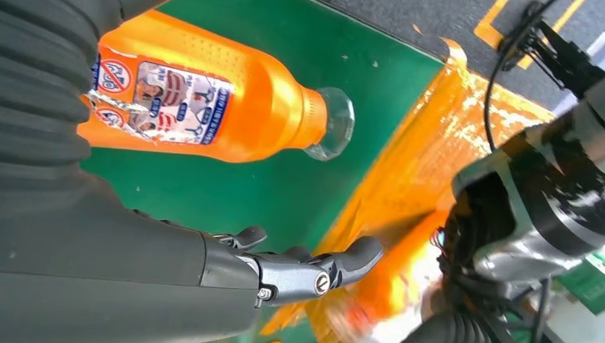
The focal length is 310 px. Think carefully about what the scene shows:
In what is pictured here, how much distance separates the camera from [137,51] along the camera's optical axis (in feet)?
0.51

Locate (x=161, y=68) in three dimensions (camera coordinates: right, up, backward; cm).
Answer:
(-7.4, 5.4, -16.4)

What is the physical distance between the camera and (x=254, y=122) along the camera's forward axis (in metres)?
0.20

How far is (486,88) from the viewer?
0.40m

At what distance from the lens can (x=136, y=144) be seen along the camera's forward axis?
0.18 metres

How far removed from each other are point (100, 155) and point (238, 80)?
14.4 centimetres

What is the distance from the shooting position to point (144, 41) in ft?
0.52

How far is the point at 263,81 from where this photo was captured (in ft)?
0.65

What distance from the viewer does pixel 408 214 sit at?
523 mm

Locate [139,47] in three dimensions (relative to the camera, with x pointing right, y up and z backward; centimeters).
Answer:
(-8.2, 6.3, -15.6)

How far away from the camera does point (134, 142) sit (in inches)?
7.12

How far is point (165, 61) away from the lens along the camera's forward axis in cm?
16.5

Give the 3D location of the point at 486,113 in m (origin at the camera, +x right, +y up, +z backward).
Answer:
(0.245, 0.078, -0.414)
